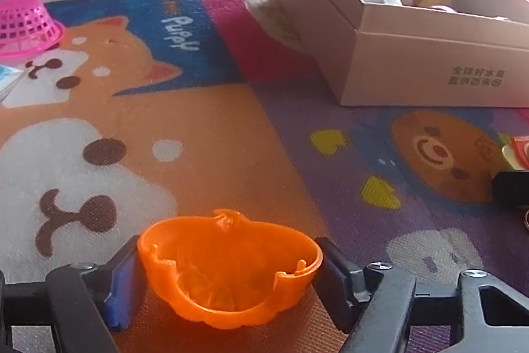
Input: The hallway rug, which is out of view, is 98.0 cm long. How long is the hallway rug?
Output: The hallway rug is 98.0 cm long.
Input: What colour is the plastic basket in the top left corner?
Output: Bright pink
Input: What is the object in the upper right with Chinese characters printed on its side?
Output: It is a pale pink box.
Input: Guess how far the orange cup at pixel x=228, y=269 is from the lens. (in centimeters)
Output: 13.8 cm
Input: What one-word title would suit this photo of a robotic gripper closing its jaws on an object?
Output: Grasping
Input: Before the grasp: does the orange cup at pixel x=228, y=269 fit within a 3.6 cm grip aperture? Return a boolean.
Output: false
